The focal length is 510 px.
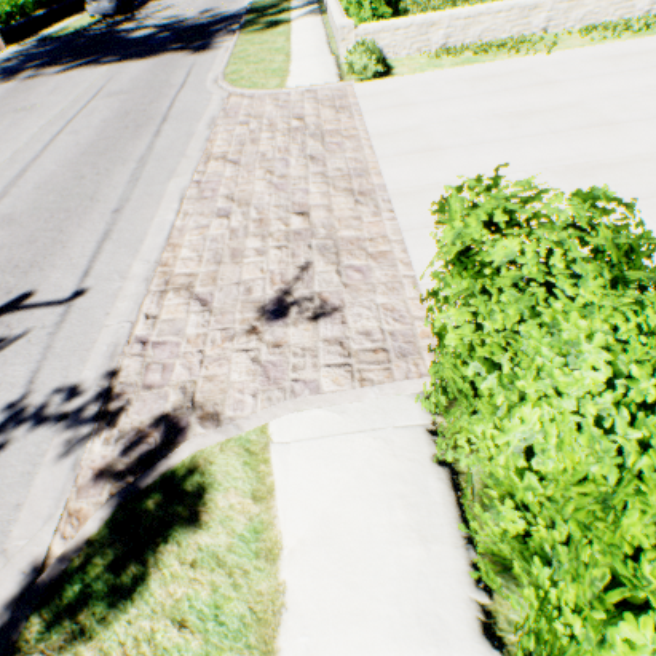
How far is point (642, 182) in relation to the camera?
7009 millimetres

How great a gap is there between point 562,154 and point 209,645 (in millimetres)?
7943

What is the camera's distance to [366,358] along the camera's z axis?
492 centimetres

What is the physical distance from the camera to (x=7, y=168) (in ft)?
35.4

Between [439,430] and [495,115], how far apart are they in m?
7.72

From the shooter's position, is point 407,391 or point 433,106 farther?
point 433,106

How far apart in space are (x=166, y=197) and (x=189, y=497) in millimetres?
6059

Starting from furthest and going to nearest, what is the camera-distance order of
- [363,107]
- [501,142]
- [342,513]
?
1. [363,107]
2. [501,142]
3. [342,513]

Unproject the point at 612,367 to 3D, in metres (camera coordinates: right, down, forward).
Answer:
(1.19, 0.17, 2.21)

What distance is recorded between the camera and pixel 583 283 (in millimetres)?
2648

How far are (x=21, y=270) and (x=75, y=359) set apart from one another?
2.68 m

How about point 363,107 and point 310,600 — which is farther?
point 363,107

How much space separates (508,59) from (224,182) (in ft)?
25.7

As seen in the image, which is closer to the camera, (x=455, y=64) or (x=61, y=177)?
(x=61, y=177)

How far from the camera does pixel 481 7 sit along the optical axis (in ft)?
43.6

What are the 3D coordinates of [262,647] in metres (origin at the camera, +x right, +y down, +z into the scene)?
(-0.40, 1.91, 2.95)

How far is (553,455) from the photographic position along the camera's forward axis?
2018 millimetres

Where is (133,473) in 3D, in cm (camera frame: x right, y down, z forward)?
(-163, 121, 412)

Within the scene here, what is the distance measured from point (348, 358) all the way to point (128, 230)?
15.2 feet

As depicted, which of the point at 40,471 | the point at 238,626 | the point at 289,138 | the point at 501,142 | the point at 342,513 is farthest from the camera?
the point at 289,138

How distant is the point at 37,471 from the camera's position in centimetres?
425

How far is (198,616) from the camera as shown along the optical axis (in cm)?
311

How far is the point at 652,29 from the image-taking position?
12.7 metres
